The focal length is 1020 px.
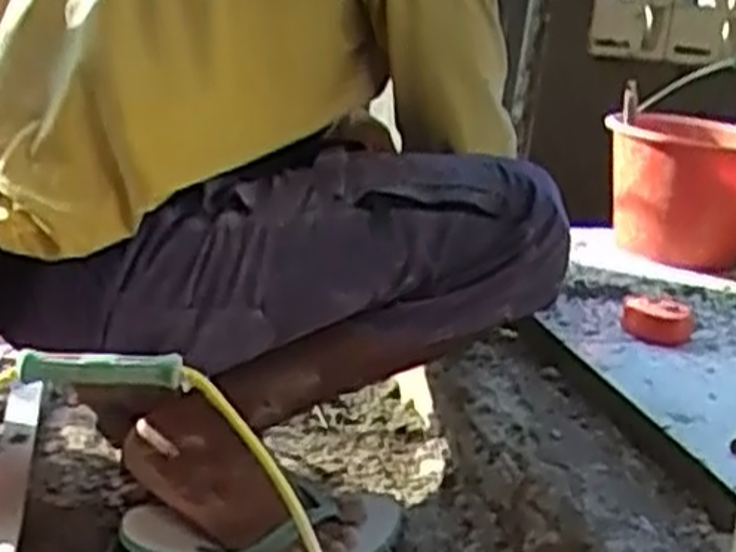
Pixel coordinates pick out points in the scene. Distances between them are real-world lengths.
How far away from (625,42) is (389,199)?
68.73 inches

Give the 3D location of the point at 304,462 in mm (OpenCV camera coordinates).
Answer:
(-72, 212, 1165)

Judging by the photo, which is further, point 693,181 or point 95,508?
point 693,181

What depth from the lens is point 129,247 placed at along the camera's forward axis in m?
0.83

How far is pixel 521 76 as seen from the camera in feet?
4.36

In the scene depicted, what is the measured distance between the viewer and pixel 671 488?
95.3 centimetres

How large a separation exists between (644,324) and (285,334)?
0.55m

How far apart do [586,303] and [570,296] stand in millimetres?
36

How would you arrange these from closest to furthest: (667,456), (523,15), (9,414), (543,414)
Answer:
(667,456)
(543,414)
(9,414)
(523,15)

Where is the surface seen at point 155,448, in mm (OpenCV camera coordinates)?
(-199, 162, 963)

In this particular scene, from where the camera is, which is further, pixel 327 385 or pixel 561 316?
pixel 561 316

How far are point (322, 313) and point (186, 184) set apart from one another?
0.517 ft

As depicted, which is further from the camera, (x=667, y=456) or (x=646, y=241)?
(x=646, y=241)

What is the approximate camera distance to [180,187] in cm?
86.0

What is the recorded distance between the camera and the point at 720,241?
1.53 metres

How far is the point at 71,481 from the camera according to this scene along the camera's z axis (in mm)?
1090

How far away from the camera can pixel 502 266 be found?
842 millimetres

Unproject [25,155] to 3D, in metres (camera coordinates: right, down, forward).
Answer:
(-0.274, -0.097, 0.828)

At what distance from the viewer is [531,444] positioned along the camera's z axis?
1.03m

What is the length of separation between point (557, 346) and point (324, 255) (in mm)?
432

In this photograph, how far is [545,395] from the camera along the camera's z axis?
3.700ft

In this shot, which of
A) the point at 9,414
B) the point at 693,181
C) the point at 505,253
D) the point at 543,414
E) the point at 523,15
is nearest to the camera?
the point at 505,253

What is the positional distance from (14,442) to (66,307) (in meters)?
0.34
